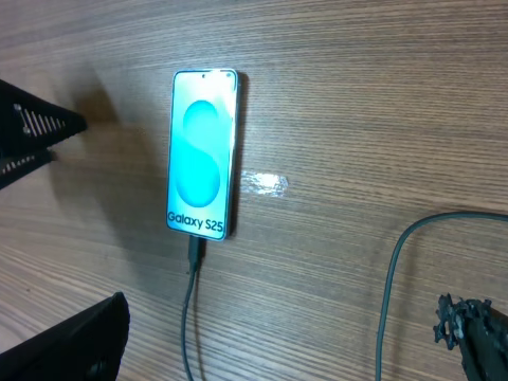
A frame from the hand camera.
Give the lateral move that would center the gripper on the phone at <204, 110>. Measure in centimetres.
Left: 7.9 cm.
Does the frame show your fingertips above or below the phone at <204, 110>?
Below.
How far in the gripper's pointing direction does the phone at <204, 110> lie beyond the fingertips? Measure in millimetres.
227 mm.
